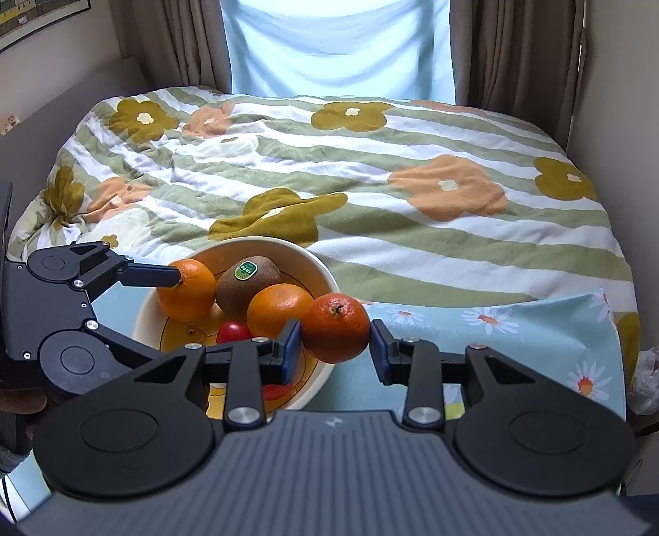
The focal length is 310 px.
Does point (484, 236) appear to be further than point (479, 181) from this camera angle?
No

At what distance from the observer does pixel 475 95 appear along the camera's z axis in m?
1.10

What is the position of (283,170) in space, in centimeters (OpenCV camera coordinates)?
(-13.4, -22.8, 80.3)

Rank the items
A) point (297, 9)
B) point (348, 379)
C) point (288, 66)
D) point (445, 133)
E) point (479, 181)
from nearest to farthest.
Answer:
point (348, 379) < point (479, 181) < point (445, 133) < point (297, 9) < point (288, 66)

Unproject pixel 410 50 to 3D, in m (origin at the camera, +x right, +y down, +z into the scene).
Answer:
(0.349, -0.918, 1.133)

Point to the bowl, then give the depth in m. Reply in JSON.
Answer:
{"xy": [325, 280], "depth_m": 0.264}

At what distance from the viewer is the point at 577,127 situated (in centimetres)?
85.4

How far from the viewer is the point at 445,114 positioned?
3.054 feet

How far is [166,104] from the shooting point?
1.14 metres

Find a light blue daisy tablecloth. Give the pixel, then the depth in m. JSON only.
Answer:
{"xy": [515, 330], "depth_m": 0.251}

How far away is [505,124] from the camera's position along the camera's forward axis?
920 millimetres

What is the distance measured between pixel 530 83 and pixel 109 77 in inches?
76.67

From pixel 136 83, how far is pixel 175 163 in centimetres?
87.2

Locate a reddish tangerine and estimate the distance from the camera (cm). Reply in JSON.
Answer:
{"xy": [336, 328], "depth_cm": 12.6}

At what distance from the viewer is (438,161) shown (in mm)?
751

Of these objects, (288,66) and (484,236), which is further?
(288,66)

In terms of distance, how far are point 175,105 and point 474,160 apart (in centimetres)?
126.5

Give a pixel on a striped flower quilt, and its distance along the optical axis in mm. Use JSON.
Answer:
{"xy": [371, 173], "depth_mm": 745}

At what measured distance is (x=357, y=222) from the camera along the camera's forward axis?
0.60m

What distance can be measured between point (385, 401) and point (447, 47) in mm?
1423

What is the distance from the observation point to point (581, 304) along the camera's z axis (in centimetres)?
24.0
